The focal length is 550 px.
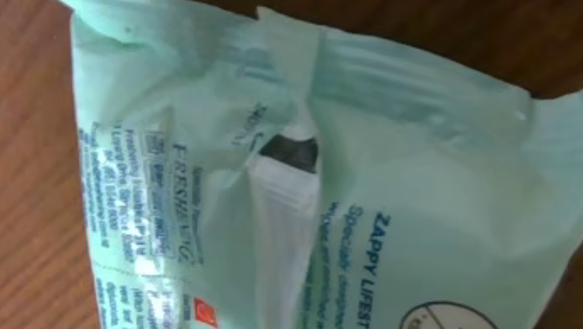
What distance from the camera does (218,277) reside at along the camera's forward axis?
0.289ft

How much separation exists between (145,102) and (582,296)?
0.075 meters

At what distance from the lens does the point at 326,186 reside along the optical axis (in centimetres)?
7.2

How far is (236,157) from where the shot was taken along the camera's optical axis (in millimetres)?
82

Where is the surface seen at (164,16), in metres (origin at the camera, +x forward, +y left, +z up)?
(0.089, 0.019, 0.023)

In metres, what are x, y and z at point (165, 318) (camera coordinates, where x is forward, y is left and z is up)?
(0.096, 0.022, -0.027)

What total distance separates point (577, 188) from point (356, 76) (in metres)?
0.033

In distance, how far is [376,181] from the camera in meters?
0.069

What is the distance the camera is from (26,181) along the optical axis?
12.6cm

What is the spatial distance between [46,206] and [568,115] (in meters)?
0.107

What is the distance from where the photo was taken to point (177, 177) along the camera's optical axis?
8.8cm

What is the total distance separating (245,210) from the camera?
0.082 meters

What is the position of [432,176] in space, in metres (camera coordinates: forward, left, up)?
(0.068, -0.018, -0.002)

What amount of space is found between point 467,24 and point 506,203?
27 mm

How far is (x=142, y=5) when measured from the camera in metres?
0.090

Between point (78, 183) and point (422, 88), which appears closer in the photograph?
point (422, 88)

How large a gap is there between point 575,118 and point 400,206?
0.092 feet

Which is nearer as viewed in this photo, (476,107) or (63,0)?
(476,107)

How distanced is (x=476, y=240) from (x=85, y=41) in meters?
0.069

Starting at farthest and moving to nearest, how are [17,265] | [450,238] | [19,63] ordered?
[17,265]
[19,63]
[450,238]

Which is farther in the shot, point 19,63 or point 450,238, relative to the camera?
point 19,63

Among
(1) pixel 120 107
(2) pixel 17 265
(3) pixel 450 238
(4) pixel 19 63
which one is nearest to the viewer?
(3) pixel 450 238

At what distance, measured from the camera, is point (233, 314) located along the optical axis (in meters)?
0.088
